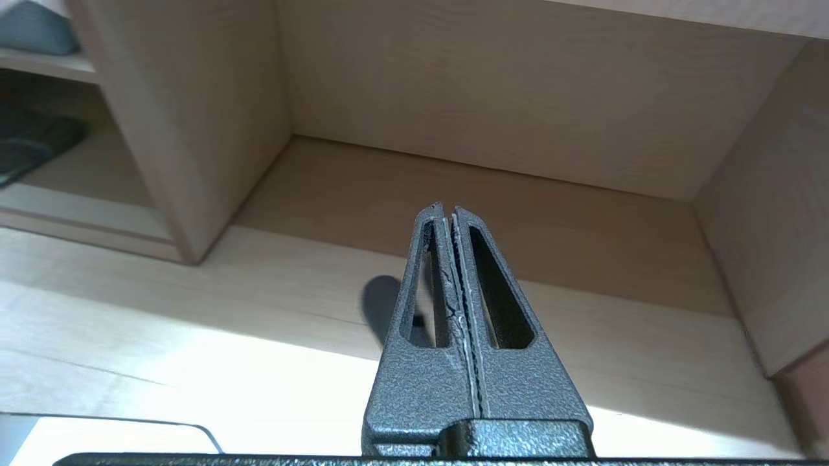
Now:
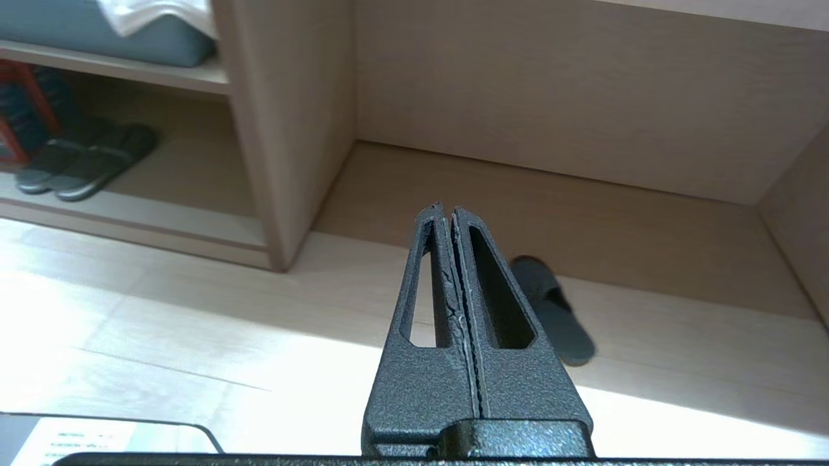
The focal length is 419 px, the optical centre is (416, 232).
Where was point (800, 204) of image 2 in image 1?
[730, 200]
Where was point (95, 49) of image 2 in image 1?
out of view
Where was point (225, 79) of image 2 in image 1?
[91, 67]
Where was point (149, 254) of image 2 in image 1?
[62, 246]
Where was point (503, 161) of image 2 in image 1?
[440, 156]
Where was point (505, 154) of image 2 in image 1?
[441, 149]
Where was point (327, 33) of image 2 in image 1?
[236, 25]
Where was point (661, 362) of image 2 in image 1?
[569, 359]
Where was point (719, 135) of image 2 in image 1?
[650, 129]
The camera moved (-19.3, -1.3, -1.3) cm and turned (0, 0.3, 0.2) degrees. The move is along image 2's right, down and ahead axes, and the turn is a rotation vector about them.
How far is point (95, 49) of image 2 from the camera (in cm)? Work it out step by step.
In image 1: out of view, so can't triangulate
Depth ≈ 63.2 cm
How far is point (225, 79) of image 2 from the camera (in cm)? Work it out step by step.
In image 1: (91, 67)
Lens distortion: small
Corrected for the turn = (91, 67) rotated by (0, -0.3, -0.2) degrees = (87, 67)
Disparity in x = 87 - 225 = -138 px
Pixels from centre = 87 - 416 = -329 px
Depth = (focal length × move right - pixels from centre × move ahead) / disparity = (419 × (-19.3) - (-329) × (-1.3)) / (-138) = (-8086.7 - 427.7) / (-138) = -8514.4 / (-138) = 61.7 cm
